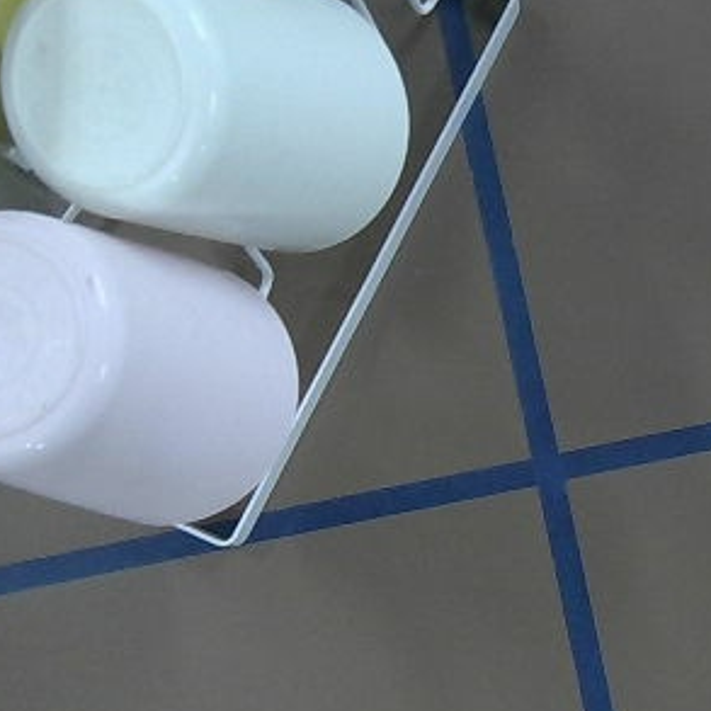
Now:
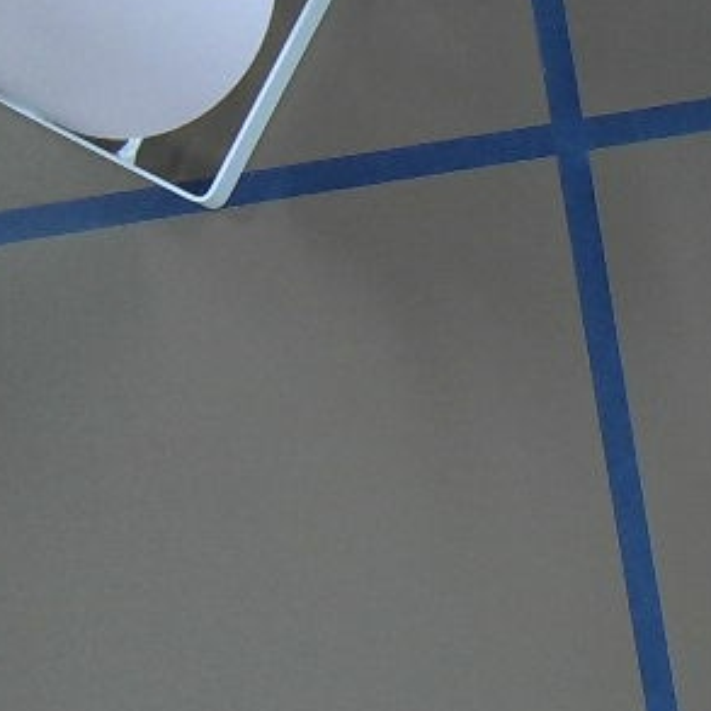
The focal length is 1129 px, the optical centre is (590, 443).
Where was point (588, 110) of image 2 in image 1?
[563, 446]
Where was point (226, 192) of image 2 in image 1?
[247, 533]
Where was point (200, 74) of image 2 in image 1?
[239, 478]
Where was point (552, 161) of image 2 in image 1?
[533, 491]
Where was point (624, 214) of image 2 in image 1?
[600, 535]
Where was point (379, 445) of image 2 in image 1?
out of view
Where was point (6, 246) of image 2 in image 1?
[47, 588]
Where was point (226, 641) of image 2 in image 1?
out of view
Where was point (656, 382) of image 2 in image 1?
[635, 684]
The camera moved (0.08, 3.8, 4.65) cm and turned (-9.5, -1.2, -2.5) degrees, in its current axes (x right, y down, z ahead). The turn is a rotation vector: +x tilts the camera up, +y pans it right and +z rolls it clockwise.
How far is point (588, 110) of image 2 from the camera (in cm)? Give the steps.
Match in image 1: (563, 446)
Lens distortion: small
Without the rotation = (563, 446) rotated by (9.5, 1.2, 2.5) degrees = (591, 257)
Parallax in y = 257 − 110 = 147 px
Pixels from centre = 257 − 443 = -186 px
Depth = (focal length × move down − pixels from centre × move ahead) / parallax = (1129 × 3.8 − (-186) × 4.65) / 147 = (4290.2 − (-864.9)) / 147 = 5155.1 / 147 = 35.1 cm
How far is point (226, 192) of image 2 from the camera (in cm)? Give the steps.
Match in image 1: (247, 533)
Lens distortion: small
Without the rotation = (247, 533) rotated by (9.5, 1.2, 2.5) degrees = (273, 331)
Parallax in y = 331 − 192 = 139 px
Pixels from centre = 331 − 443 = -112 px
Depth = (focal length × move down − pixels from centre × move ahead) / parallax = (1129 × 3.8 − (-112) × 4.65) / 139 = (4290.2 − (-520.8)) / 139 = 4811 / 139 = 34.6 cm
